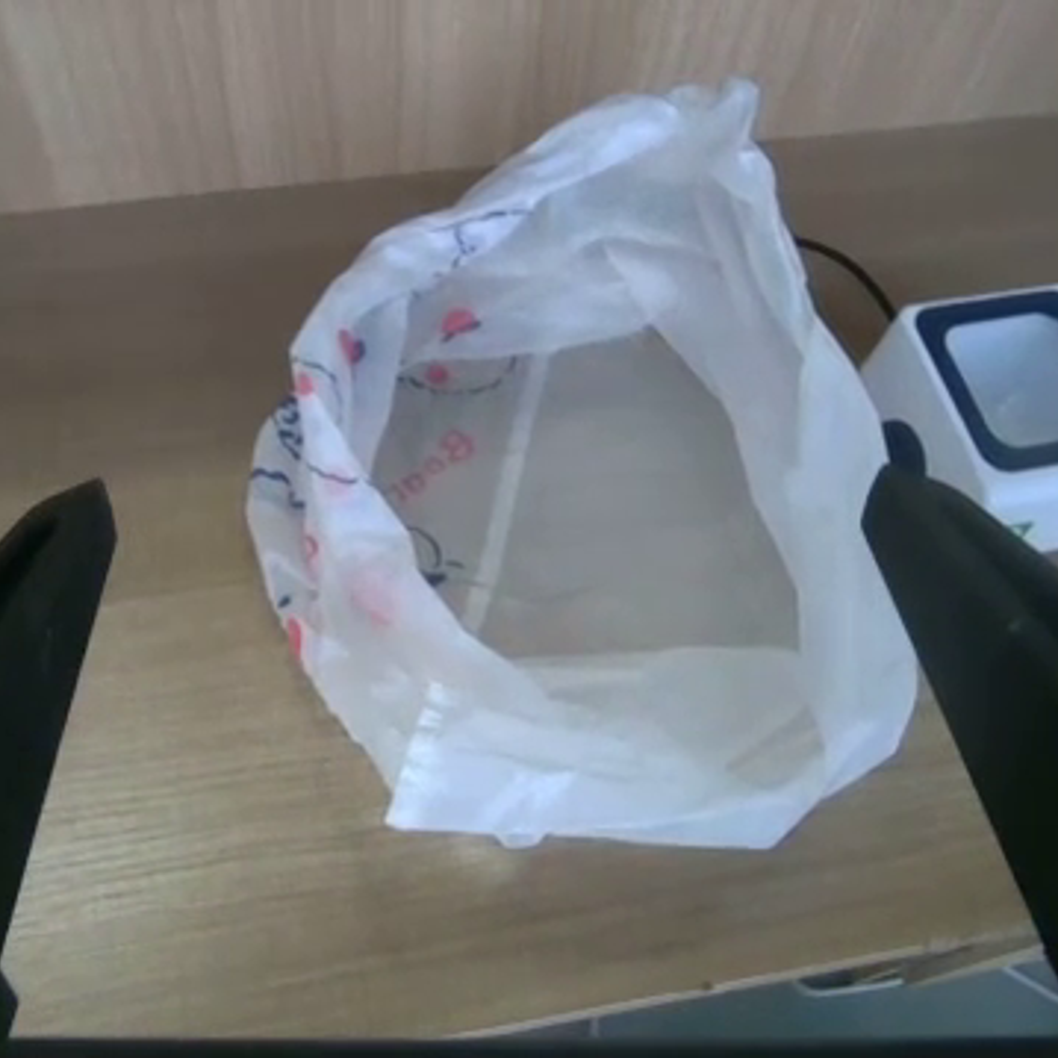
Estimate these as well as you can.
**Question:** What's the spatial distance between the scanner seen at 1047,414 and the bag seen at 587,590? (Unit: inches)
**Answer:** approximately 8.3 inches

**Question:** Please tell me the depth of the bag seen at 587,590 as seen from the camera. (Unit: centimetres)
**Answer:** approximately 42.6 centimetres

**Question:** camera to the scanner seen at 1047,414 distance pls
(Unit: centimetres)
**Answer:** approximately 41.5 centimetres

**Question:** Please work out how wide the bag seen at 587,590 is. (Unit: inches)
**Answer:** approximately 9.4 inches

